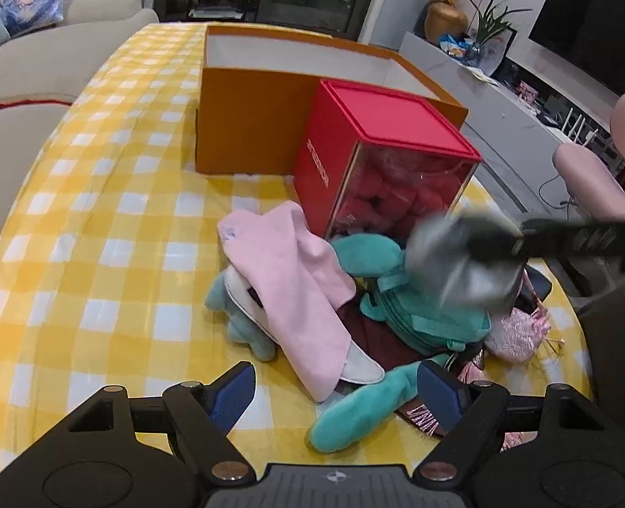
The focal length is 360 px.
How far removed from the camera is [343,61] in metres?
0.491

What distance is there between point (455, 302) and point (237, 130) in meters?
0.248

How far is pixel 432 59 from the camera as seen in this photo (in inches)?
83.60

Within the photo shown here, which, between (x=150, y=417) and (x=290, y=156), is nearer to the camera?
(x=150, y=417)

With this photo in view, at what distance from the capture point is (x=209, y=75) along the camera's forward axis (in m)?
0.276

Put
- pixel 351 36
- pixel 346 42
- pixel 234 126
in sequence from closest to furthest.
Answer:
pixel 234 126
pixel 346 42
pixel 351 36

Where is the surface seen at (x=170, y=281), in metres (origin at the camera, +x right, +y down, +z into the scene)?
(-0.109, 0.020, 0.256)

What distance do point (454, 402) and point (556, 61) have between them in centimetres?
218.2

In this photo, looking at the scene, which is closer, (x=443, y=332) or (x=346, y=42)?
(x=443, y=332)

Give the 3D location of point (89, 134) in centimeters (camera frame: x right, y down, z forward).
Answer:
(-28.6, -15.7, 37.1)

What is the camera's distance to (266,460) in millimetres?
181

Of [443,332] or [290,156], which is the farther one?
[290,156]

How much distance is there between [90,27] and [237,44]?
78.8cm

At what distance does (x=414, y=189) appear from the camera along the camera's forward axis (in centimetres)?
28.0

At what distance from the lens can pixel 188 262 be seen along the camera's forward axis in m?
0.272

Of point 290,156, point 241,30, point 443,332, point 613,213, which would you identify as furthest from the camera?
point 613,213

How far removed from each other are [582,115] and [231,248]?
1935mm

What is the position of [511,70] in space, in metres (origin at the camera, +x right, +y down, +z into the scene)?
(1.222, -1.197, 1.777)

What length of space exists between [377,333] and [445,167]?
0.466ft

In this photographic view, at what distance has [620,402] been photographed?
214 millimetres

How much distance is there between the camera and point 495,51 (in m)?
1.812

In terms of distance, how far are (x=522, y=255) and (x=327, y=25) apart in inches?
120.03

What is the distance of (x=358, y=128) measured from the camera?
0.799 ft
